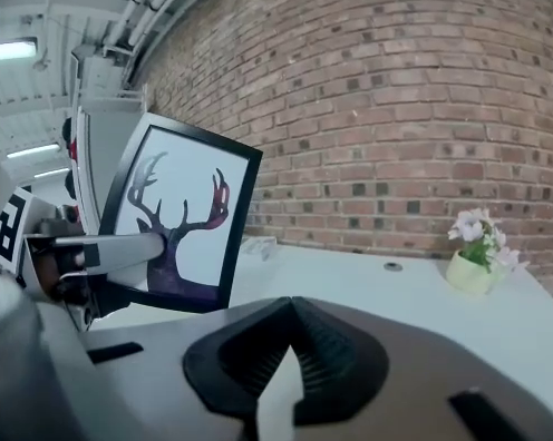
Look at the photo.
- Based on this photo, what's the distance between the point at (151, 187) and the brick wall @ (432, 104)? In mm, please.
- 685 mm
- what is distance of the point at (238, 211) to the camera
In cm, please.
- 18.4 cm
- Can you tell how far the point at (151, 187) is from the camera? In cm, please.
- 15.4 cm
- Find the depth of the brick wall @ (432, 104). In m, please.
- 0.309 m
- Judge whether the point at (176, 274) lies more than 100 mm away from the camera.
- yep
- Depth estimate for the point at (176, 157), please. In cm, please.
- 16.2 cm
